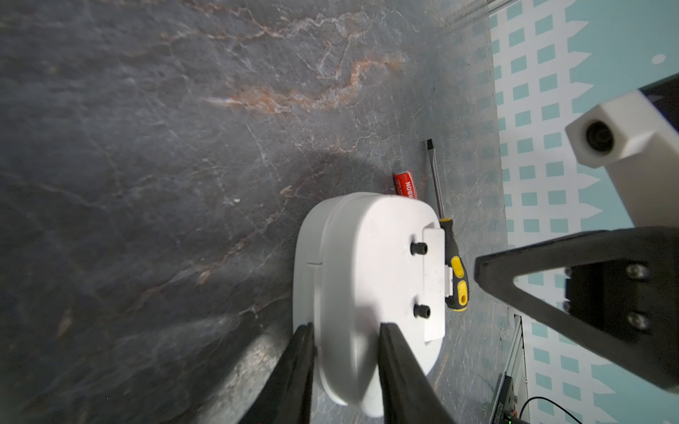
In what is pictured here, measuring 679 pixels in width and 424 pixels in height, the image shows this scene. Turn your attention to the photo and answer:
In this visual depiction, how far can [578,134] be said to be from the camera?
16.1 centimetres

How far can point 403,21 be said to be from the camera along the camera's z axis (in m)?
0.215

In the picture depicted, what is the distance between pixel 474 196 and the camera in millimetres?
354

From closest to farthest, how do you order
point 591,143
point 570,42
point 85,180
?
point 85,180
point 591,143
point 570,42

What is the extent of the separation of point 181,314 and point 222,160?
0.053 metres

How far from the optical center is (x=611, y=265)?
0.404 feet

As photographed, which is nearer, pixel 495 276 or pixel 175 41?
pixel 175 41

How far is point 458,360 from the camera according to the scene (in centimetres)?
26.6

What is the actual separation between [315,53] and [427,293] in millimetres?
139

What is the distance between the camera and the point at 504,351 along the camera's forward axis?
17.23 inches

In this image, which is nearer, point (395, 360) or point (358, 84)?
point (395, 360)

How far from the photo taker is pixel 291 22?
0.122 m

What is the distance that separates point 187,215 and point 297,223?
0.047 m

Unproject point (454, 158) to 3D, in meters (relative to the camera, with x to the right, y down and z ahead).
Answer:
(0.139, -0.056, 0.296)

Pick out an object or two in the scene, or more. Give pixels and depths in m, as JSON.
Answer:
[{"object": "red battery", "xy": [405, 184], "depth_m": 0.183}]

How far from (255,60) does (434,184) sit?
0.190m

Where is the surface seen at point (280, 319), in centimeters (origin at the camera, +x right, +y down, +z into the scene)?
(-2.8, 4.8, 10.8)

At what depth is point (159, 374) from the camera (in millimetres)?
75
